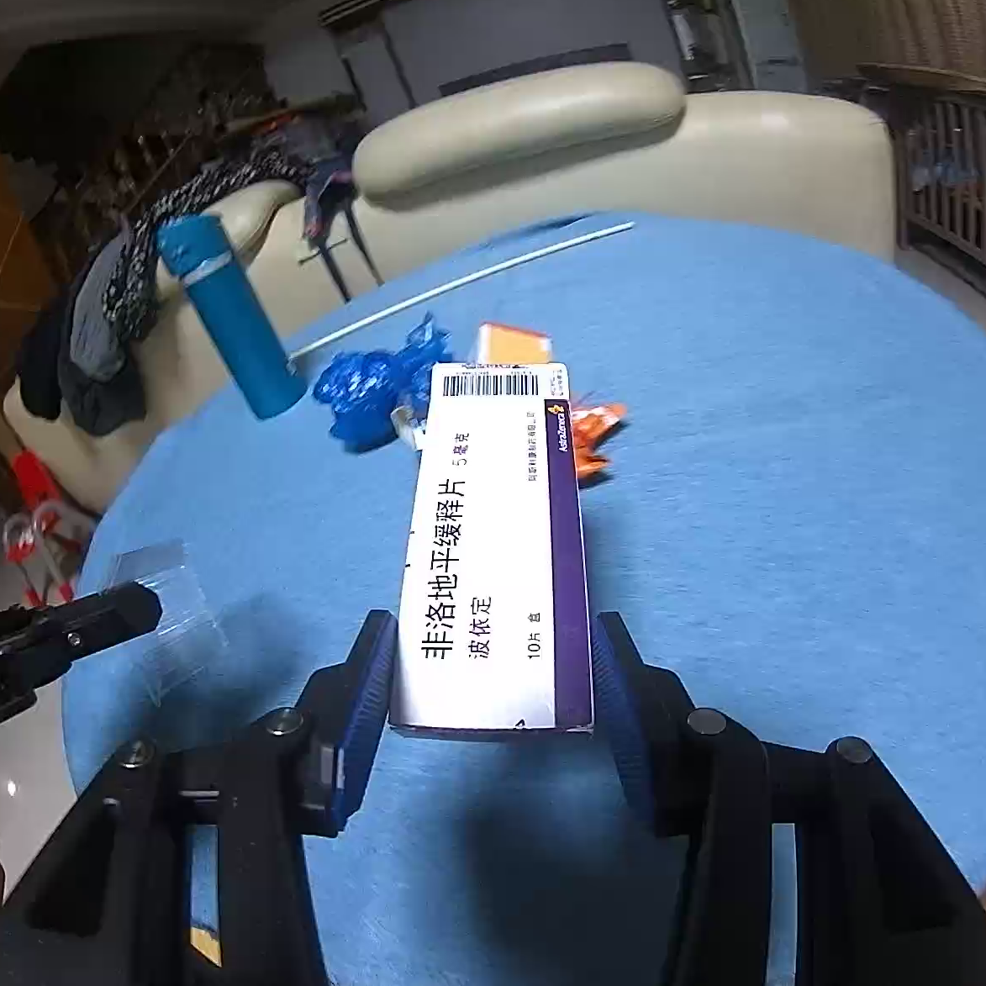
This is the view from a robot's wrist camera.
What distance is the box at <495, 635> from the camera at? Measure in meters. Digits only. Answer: 0.113
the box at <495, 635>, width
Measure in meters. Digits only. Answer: 0.044
